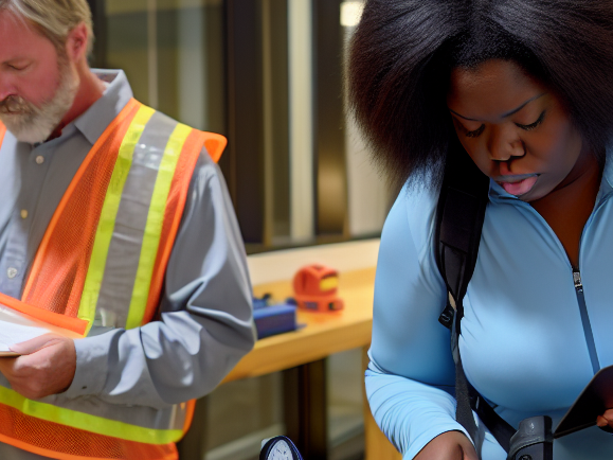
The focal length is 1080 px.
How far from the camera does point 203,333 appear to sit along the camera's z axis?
1.64 meters

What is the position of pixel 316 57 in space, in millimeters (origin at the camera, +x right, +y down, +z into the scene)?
(58, -761, 4919)

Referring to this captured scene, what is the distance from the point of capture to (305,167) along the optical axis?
489 cm

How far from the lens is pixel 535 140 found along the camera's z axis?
1.08 m

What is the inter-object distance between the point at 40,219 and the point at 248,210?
265cm

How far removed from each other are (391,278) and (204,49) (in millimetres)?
3214

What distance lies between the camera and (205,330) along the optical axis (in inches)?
64.6

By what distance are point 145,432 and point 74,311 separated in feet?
0.68

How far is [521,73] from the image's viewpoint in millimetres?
1061

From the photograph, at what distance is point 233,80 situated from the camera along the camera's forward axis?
14.3 feet

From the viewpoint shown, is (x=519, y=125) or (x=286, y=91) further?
(x=286, y=91)

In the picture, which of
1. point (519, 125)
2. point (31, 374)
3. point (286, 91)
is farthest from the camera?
point (286, 91)

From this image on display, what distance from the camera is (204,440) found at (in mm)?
4107

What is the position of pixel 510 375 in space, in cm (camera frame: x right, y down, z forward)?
(22, 15, 113)

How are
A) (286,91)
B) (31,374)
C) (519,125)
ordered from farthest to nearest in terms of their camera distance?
1. (286,91)
2. (31,374)
3. (519,125)

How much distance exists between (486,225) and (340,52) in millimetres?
3945

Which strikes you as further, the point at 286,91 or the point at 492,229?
the point at 286,91

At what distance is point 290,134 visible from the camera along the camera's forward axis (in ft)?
15.8

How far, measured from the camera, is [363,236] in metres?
5.10

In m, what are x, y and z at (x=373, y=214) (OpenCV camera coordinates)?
(0.33, -0.07, 5.23)

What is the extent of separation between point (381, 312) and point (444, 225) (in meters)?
0.14

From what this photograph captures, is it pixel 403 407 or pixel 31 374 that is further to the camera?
pixel 31 374

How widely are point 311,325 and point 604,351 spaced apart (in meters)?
2.30
